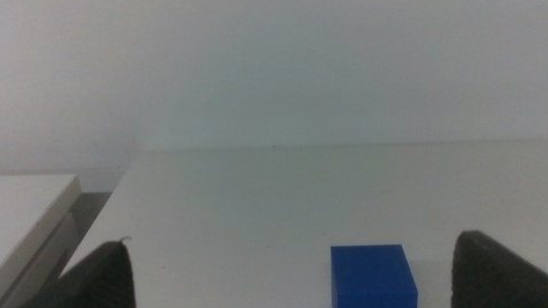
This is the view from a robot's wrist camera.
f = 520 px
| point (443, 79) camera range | 23.7 in |
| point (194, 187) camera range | 22.4 in |
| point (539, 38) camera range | 22.7 in |
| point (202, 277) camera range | 16.9 in |
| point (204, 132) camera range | 25.4 in |
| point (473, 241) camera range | 4.3 in |
